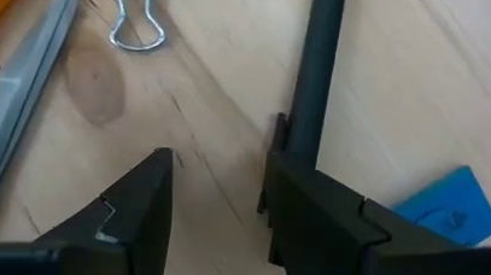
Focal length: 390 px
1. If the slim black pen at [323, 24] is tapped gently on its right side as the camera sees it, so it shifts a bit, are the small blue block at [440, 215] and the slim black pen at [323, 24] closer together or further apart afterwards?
further apart
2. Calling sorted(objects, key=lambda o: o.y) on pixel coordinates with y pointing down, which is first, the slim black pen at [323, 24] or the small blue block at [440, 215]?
the slim black pen
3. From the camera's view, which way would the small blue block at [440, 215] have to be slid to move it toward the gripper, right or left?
left
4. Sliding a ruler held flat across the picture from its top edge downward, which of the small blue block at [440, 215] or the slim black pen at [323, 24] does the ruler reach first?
the slim black pen
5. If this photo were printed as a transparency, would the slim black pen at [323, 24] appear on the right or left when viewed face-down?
left
